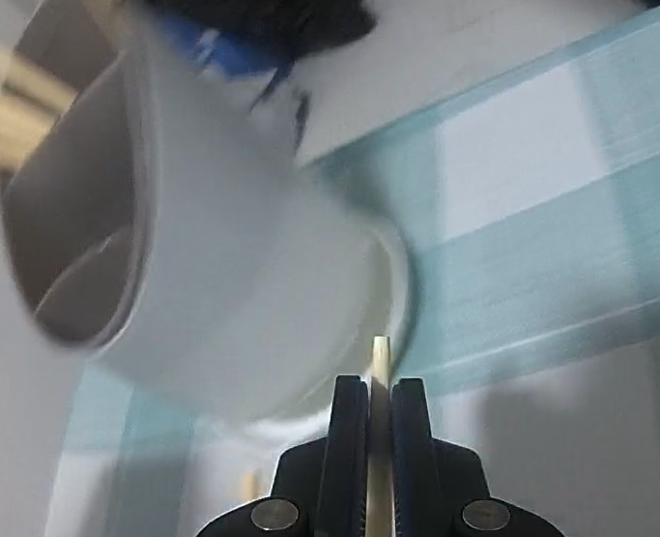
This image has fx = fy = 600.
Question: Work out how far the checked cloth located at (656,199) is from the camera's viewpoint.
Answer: 18.2 cm

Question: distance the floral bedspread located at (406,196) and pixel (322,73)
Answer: can't see any floral bedspread

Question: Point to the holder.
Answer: (250,267)

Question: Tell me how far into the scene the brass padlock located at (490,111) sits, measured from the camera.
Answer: not in this picture

